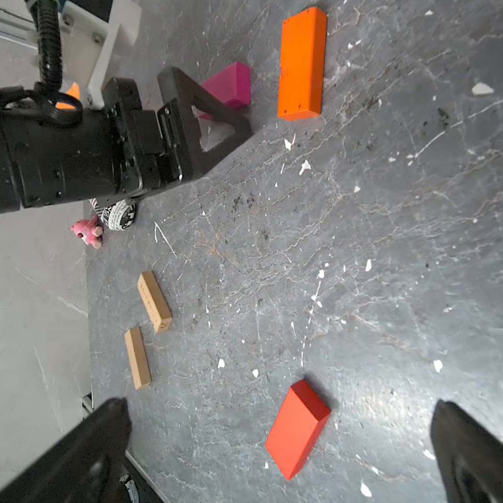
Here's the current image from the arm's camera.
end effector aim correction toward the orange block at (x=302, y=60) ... Right: 0.010 m, up: 0.093 m
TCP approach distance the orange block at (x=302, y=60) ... 0.172 m
